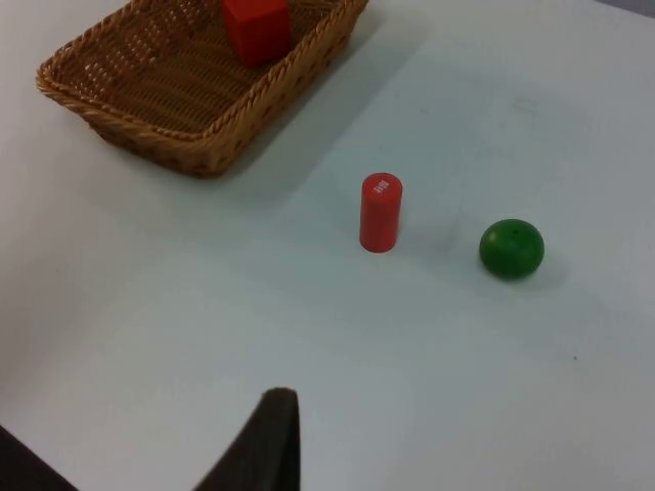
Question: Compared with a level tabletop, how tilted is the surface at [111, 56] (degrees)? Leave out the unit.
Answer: 68

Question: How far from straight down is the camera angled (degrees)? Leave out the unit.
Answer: 38

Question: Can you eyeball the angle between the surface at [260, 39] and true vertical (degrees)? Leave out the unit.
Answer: 3

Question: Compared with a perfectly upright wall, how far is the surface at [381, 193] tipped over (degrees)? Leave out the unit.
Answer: 88

